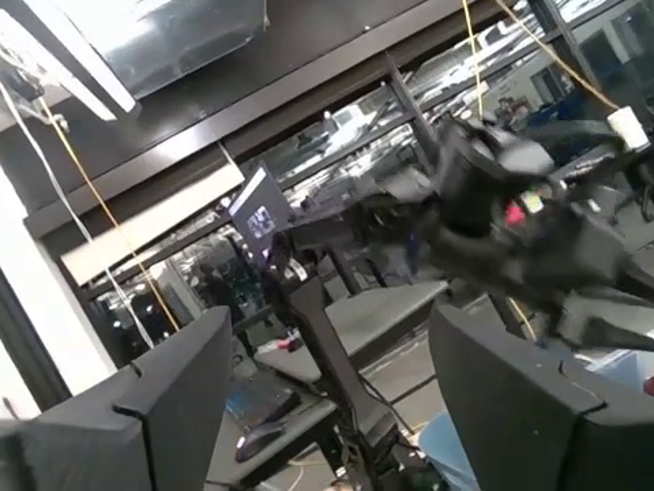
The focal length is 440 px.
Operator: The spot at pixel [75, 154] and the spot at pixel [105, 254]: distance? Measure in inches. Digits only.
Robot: 33
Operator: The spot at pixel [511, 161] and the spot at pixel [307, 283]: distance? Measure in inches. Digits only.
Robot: 14
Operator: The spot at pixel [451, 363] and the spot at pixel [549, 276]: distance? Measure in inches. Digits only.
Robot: 13
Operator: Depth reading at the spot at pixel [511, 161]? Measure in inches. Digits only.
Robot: 14
